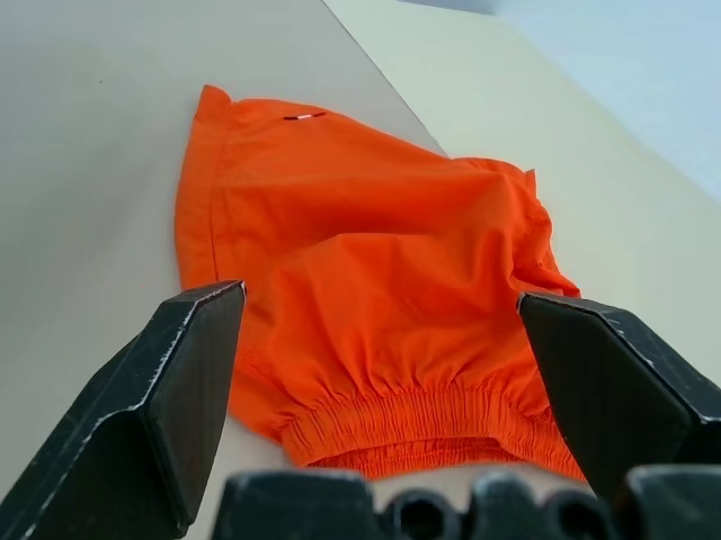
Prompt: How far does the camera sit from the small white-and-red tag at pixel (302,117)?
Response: ~37.4 cm.

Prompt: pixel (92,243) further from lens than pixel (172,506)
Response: Yes.

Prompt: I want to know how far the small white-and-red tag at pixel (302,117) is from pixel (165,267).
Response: ~18.5 cm.

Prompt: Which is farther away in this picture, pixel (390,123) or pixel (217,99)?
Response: Pixel (390,123).

